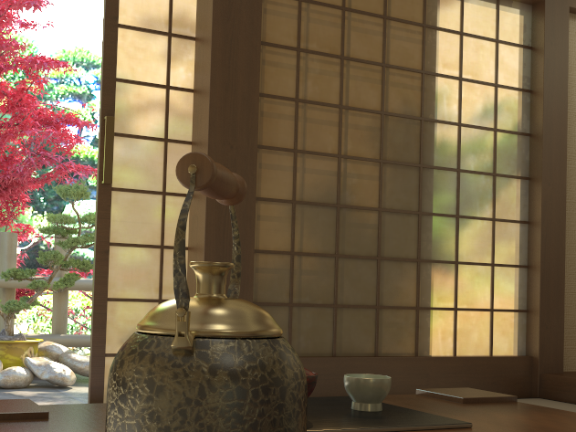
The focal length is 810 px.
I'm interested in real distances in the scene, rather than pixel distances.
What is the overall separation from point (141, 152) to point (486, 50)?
210cm

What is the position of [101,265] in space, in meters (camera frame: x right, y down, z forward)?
(-0.83, 0.22, 3.56)

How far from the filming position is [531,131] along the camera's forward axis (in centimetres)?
477

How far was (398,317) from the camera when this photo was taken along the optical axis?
423 centimetres

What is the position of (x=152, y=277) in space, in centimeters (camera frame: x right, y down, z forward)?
(-62, 28, 369)

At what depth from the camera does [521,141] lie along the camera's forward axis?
4.74 m

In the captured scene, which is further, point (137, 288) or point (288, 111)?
point (288, 111)

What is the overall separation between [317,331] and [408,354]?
57 cm

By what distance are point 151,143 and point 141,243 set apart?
465 millimetres

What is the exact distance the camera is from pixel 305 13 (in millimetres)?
4074

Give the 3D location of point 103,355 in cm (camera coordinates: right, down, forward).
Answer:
(-82, 62, 354)

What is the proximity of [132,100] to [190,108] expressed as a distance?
287 mm

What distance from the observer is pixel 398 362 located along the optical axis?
4155mm

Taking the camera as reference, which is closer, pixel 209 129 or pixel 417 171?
pixel 209 129

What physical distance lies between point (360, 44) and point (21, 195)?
151 inches

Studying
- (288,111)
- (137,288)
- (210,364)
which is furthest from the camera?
(288,111)

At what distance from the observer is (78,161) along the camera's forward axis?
9756 mm

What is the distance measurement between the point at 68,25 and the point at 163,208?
6860 millimetres

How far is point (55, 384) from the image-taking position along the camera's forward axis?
15.9 feet

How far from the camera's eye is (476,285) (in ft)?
14.8

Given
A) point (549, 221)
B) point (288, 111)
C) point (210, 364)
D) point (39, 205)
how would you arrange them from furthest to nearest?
point (39, 205) → point (549, 221) → point (288, 111) → point (210, 364)

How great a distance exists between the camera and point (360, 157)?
4173mm

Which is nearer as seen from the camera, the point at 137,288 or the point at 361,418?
the point at 361,418
